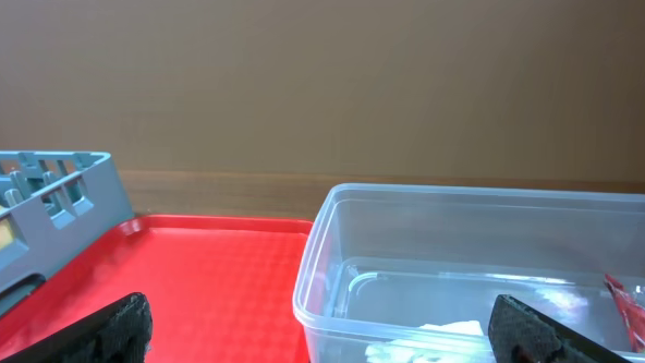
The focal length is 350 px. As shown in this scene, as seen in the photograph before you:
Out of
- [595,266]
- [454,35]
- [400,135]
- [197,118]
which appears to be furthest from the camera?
[197,118]

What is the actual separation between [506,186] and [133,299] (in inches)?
22.73

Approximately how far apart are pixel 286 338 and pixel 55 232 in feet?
0.975

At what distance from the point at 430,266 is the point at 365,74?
0.320 meters

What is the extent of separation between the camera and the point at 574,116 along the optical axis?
1.729 feet

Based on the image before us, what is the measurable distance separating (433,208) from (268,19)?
15.42 inches

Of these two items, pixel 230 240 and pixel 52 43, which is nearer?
pixel 230 240

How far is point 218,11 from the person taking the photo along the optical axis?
550mm

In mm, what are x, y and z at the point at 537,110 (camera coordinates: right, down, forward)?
(326, -107, 533)

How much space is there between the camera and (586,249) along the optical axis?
0.326 metres

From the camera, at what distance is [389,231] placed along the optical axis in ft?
1.178

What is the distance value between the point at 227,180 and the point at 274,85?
0.186m

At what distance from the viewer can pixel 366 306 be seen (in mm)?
335

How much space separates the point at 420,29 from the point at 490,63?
11.6 centimetres

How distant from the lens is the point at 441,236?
0.351 meters

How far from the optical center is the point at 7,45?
2.090 ft

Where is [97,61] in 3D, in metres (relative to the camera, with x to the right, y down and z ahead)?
(-0.400, -0.214, 0.621)

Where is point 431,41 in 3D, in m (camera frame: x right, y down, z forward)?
(0.161, -0.205, 0.518)

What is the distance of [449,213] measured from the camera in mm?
339

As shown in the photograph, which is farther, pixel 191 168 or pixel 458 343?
pixel 191 168

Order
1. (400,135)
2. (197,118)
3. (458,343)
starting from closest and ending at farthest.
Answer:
(458,343)
(400,135)
(197,118)

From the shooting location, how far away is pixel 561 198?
12.30 inches

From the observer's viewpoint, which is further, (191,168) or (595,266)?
(191,168)
